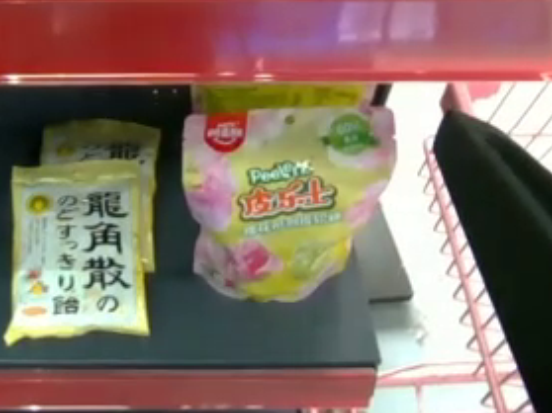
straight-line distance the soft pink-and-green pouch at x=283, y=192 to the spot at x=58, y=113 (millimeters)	335
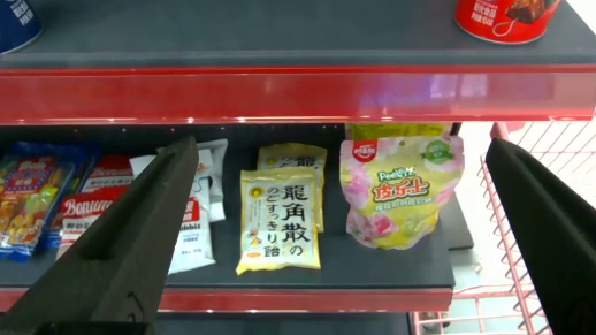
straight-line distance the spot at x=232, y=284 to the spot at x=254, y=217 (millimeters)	118
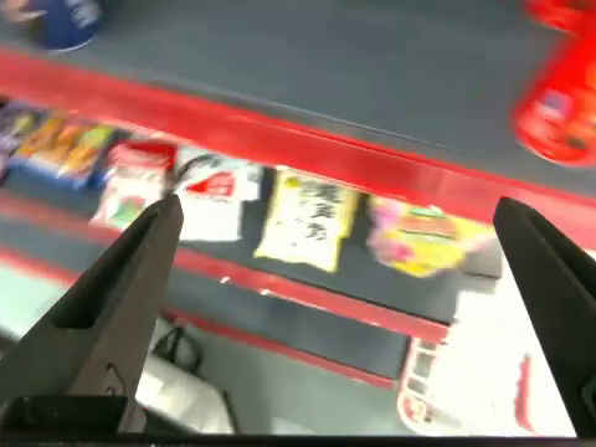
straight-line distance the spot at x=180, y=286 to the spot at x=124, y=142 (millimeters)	474
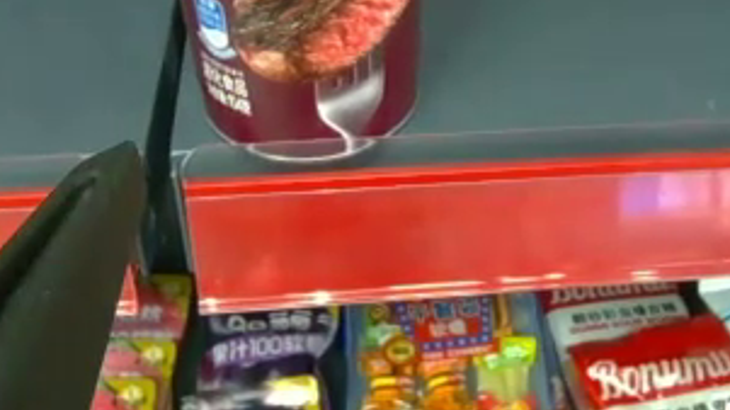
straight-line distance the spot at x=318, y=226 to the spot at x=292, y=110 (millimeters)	33
